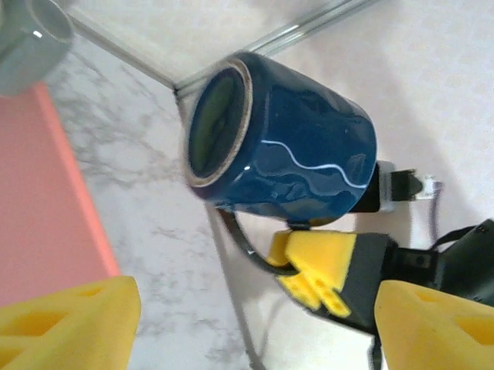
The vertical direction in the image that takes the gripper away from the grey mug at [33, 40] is down.
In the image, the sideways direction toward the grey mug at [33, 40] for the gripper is left.
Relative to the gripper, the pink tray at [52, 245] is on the left.
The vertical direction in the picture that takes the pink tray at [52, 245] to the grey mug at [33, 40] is up.
